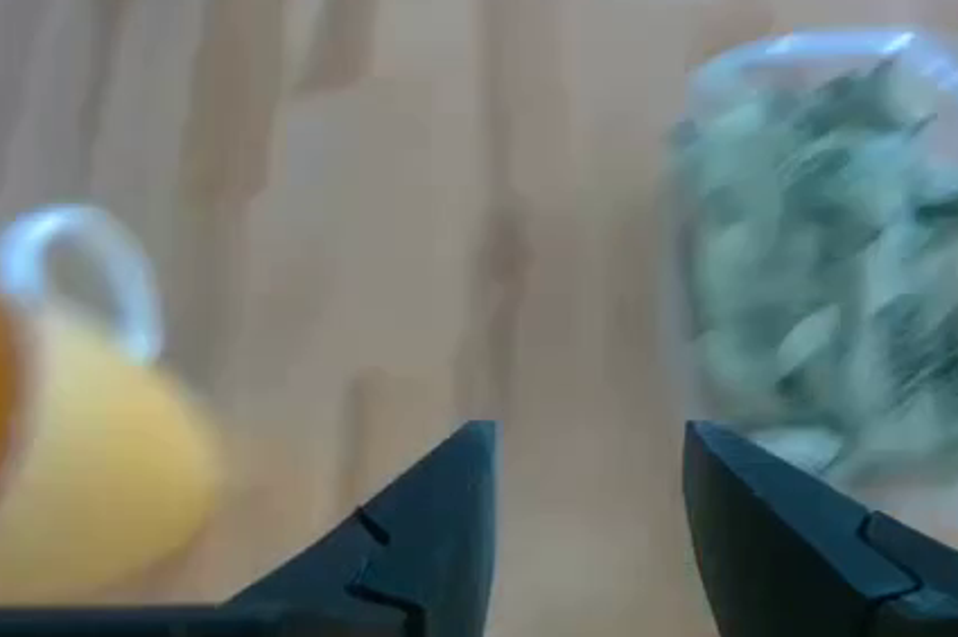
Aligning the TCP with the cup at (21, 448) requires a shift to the left.
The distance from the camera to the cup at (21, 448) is 16.9 cm.
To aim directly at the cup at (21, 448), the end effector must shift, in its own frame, down.
